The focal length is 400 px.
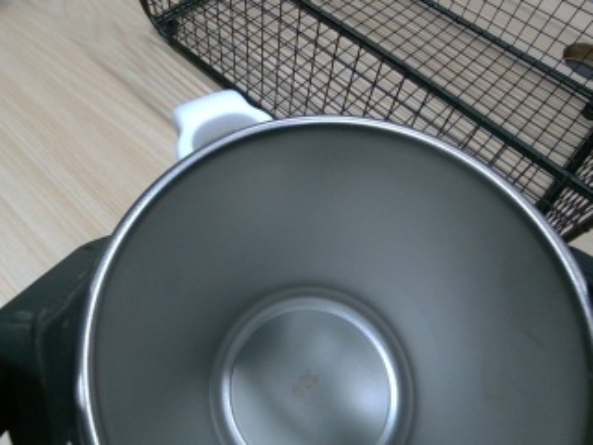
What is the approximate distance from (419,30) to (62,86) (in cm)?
29.1

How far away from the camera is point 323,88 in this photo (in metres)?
0.304

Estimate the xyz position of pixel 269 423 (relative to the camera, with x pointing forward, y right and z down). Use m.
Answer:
(0.091, -0.006, 0.046)

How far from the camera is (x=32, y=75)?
0.294 meters

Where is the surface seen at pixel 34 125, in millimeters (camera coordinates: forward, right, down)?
(272, -182, -68)

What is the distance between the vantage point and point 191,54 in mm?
307

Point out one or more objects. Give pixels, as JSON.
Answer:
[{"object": "shiny metal cup", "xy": [347, 297]}, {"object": "white handle", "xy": [212, 115]}]

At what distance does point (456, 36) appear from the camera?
347 mm

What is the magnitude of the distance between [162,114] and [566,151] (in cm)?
29.2

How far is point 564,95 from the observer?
324mm

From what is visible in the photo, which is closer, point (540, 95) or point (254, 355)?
point (254, 355)

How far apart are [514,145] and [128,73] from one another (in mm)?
268

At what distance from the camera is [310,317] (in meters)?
0.098

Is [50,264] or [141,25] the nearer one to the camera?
[50,264]

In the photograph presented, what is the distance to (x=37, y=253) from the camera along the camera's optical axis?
9.05 inches

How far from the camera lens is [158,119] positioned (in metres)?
0.282

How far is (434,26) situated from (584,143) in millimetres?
154
